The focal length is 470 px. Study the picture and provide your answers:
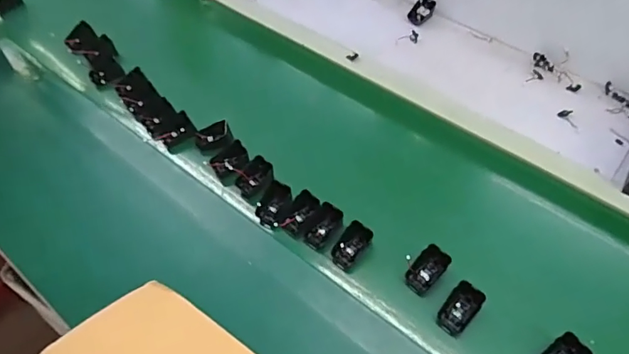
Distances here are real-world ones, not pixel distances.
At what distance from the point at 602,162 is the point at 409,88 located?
389 mm

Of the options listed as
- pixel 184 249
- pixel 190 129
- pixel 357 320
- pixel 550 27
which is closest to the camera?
pixel 357 320

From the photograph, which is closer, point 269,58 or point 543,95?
point 543,95

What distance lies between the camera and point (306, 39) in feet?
3.591

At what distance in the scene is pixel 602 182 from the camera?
805 mm

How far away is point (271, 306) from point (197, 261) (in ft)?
0.485

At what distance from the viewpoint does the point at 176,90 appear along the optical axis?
1047mm

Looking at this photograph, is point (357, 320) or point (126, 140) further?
point (126, 140)

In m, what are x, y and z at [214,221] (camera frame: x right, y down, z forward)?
(-0.169, 0.076, 0.804)

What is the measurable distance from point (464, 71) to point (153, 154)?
67.8 cm

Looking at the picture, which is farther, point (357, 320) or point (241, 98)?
point (241, 98)

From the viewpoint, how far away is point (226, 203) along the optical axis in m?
0.820

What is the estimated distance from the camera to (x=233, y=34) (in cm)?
115.6

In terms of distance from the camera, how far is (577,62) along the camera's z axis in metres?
0.966

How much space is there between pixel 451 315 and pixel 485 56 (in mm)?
603

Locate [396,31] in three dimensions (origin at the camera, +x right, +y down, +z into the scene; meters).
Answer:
(0.190, -0.339, 1.084)

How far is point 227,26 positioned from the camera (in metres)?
1.182

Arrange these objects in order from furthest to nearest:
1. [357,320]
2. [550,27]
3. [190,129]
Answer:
[550,27] → [190,129] → [357,320]

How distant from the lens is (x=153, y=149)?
0.905m

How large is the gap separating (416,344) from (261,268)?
0.877 feet

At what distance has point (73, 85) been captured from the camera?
101.8 centimetres

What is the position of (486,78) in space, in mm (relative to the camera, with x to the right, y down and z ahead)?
(379, -216, 1014)

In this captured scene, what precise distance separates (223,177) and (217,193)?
1.23 inches
